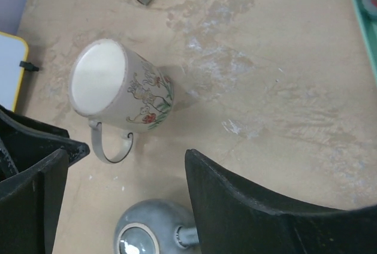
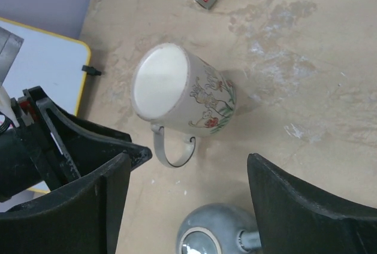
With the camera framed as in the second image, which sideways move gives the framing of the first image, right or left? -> right
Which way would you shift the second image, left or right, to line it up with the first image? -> left
